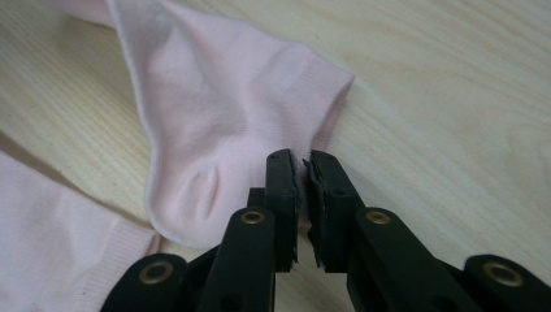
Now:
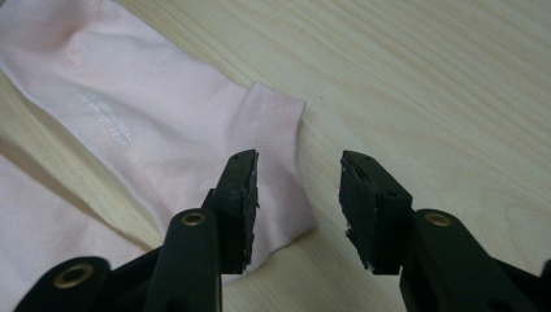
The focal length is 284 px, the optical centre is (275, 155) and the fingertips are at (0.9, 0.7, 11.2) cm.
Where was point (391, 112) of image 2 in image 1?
[399, 47]
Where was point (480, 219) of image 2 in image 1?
[508, 159]
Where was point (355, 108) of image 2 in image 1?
[357, 46]
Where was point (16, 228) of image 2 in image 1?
out of view
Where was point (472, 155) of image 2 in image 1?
[495, 88]
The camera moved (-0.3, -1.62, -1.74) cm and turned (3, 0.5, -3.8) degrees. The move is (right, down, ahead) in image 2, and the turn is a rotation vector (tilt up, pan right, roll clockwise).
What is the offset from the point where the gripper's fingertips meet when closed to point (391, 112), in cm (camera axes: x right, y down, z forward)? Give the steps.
Same point in image 1: (399, 47)
Lens distortion: small
Without the rotation = (399, 47) rotated by (-3, -0.5, 3.8) degrees = (400, 72)
Disparity in y = 72 − 112 = -40 px
Pixels from centre = 72 − 155 = -83 px
Depth = (focal length × move down − pixels from centre × move ahead) ÷ disparity = (284 × (-1.62) − (-83) × (-1.74)) ÷ (-40) = (-460.08 − 144.42) ÷ (-40) = -604.5 ÷ (-40) = 15.1 cm
Right of the camera = (x − centre x) × depth ÷ focal length = (391 − 275) × 15.1 ÷ 284 = 6.2 cm
Down from the camera = (y − centre y) × depth ÷ focal length = (112 − 155) × 15.1 ÷ 284 = -2.3 cm
Offset = (right, down, depth) − fingertips = (6.2, -2.3, 15.1) − (0.9, 0.7, 11.2) = (5.3, -3.0, 3.9) cm
Between the fingers? no
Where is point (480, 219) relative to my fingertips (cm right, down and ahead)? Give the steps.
Same point in image 1: (508, 159)
Lens distortion: small
Without the rotation = (508, 159) rotated by (-3, -0.5, 3.8) degrees = (503, 189)
Disparity in y = 189 − 219 = -30 px
Pixels from centre = 189 − 155 = 34 px
Depth = (focal length × move down − pixels from centre × move ahead) ÷ disparity = (284 × (-1.62) − 34 × (-1.74)) ÷ (-30) = (-460.08 − (-59.16)) ÷ (-30) = -400.92 ÷ (-30) = 13.4 cm
Right of the camera = (x − centre x) × depth ÷ focal length = (480 − 275) × 13.4 ÷ 284 = 9.7 cm
Down from the camera = (y − centre y) × depth ÷ focal length = (219 − 155) × 13.4 ÷ 284 = 3.0 cm
Offset = (right, down, depth) − fingertips = (9.7, 3.0, 13.4) − (0.9, 0.7, 11.2) = (8.8, 2.3, 2.2) cm
Between the fingers? no
